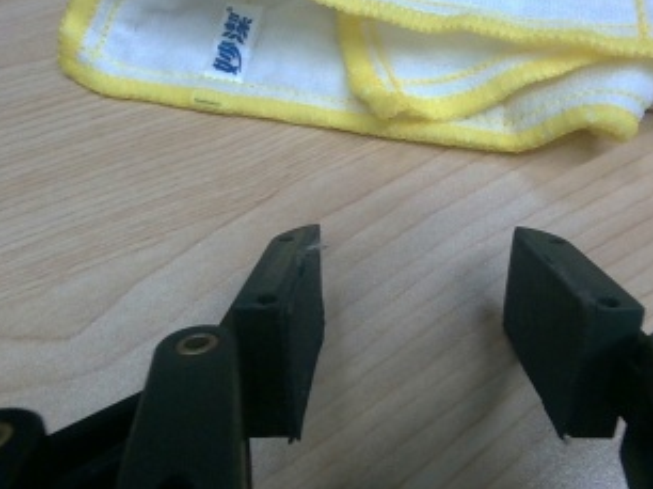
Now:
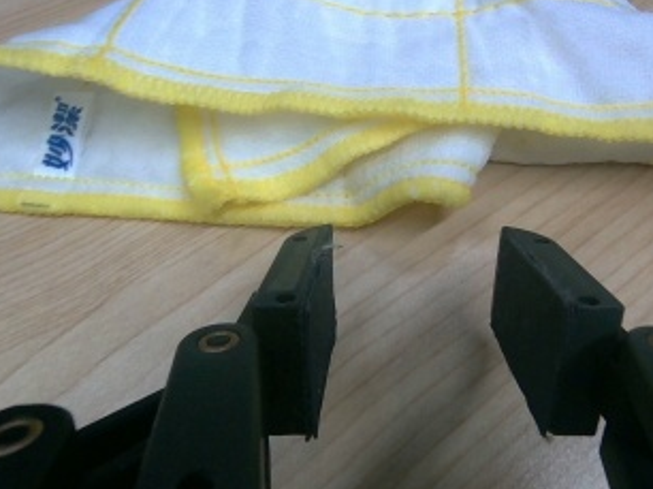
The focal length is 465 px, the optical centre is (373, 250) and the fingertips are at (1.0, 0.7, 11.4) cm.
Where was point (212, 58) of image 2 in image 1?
out of view
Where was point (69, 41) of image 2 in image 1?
out of view
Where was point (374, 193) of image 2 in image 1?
[541, 119]
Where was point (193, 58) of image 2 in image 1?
out of view
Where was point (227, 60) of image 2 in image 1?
out of view
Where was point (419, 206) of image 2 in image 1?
[584, 136]
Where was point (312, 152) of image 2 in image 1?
[480, 77]
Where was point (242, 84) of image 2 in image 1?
[420, 5]
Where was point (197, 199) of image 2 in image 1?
[368, 108]
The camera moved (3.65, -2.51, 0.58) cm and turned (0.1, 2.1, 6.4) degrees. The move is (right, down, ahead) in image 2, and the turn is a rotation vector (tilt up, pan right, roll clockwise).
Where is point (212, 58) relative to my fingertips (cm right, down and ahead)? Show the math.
Same point in image 1: out of view, so can't triangulate
Depth ≈ 12.6 cm
Right of the camera = (x - centre x) × depth / focal length = (212 - 373) × 12.6 / 465 = -4.4 cm
Down from the camera = (y - centre y) × depth / focal length = (58 - 250) × 12.6 / 465 = -5.2 cm
From the fingertips = (right, down, depth) - fingertips = (-4.4, -5.2, 12.6) - (1.0, 0.7, 11.4) = (-5.4, -5.9, 1.2) cm
Would the fingertips close on that exact spot? no
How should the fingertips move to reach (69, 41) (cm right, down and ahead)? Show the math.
Same point in image 1: out of view, so can't triangulate
Depth ≈ 12.2 cm
Right of the camera = (x - centre x) × depth / focal length = (69 - 373) × 12.2 / 465 = -8.0 cm
Down from the camera = (y - centre y) × depth / focal length = (41 - 250) × 12.2 / 465 = -5.5 cm
From the fingertips = (right, down, depth) - fingertips = (-8.0, -5.5, 12.2) - (1.0, 0.7, 11.4) = (-9.0, -6.2, 0.8) cm
Would the fingertips close on that exact spot? no
